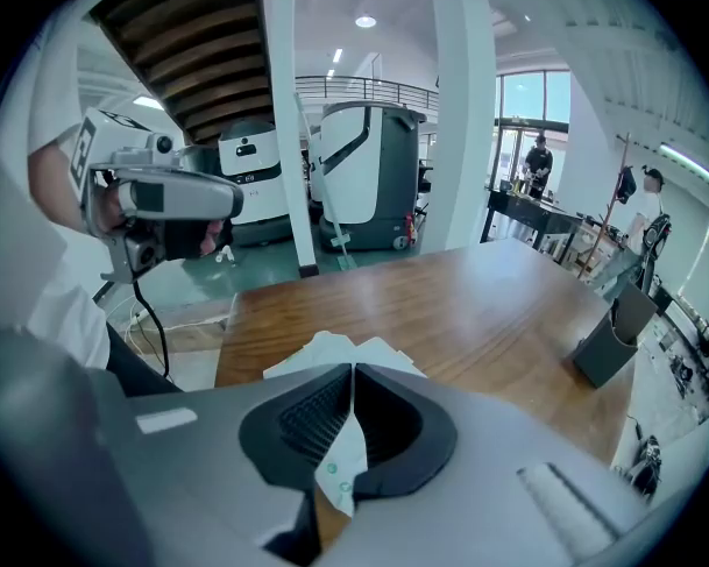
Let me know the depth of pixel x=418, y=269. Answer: The camera is 40.0 centimetres from pixel x=418, y=269.
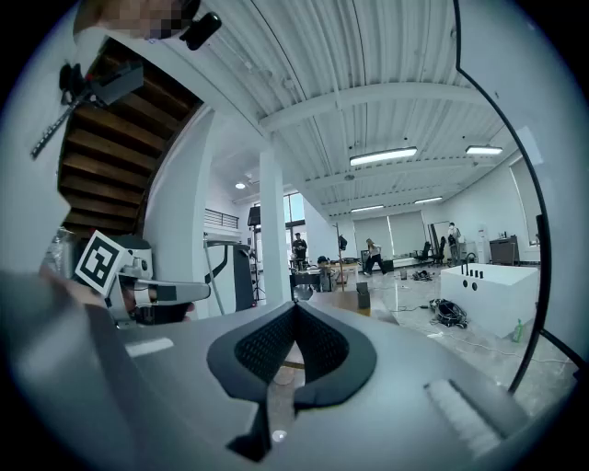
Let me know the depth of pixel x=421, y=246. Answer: The camera is 388.0 centimetres from pixel x=421, y=246.
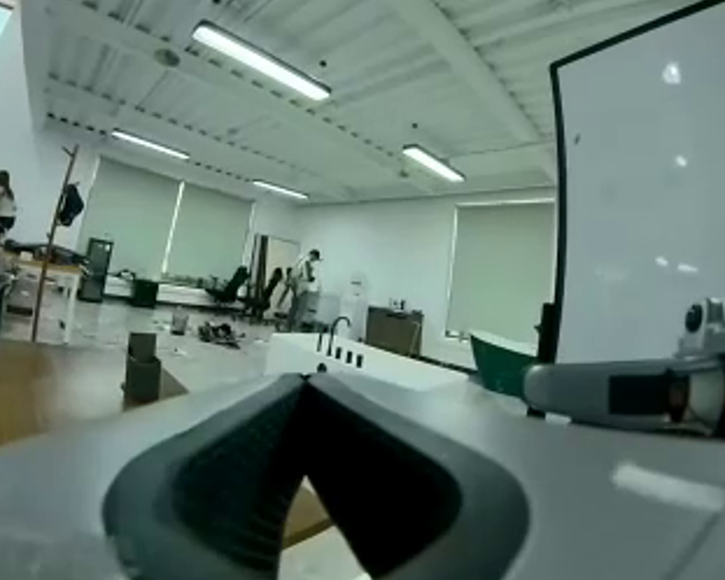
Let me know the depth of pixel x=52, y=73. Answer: The camera is 246.9 centimetres from pixel x=52, y=73.
